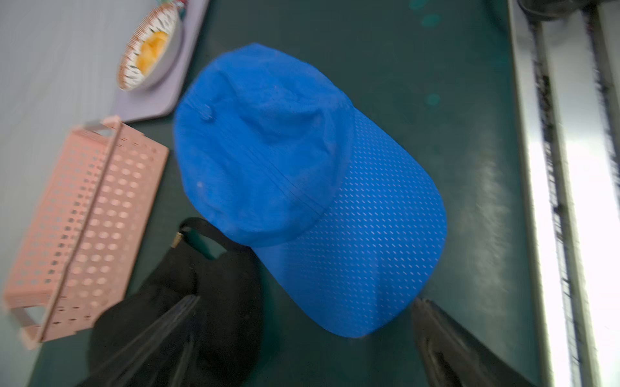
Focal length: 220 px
how far till the fingertips are even with the brim at <354, 269>
(a) 5.3 inches (b) 0.5 inches (c) 2.5 inches (d) 1.1 inches
(c) 2.5 inches
What's the horizontal offset of the brim at <354, 269> from the tool tip in this view?
(a) left 1.5 inches (b) right 1.5 inches
(b) right 1.5 inches
Along the viewing direction, how far away is the pink slotted plastic basket at <69, 276>?
(a) 10.8 inches (b) 6.7 inches
(a) 10.8 inches
Horizontal alignment with the pink slotted plastic basket at <69, 276> requires moving which way, left or right?
(a) right (b) left
(b) left
